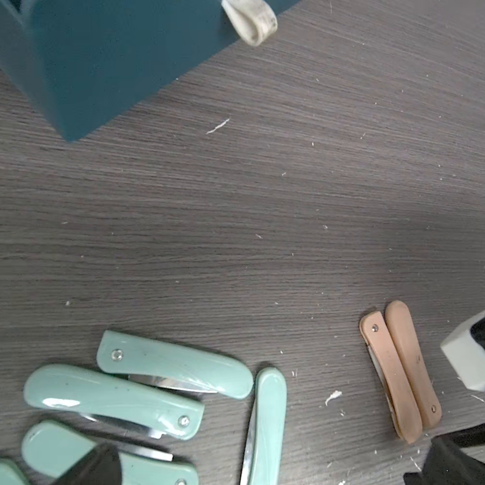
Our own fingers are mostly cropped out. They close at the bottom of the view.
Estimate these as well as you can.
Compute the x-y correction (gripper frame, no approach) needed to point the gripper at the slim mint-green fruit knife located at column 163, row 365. left by 6.3 centimeters, then down by 4.6 centimeters
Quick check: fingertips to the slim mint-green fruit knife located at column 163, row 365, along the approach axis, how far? 9.4 centimeters
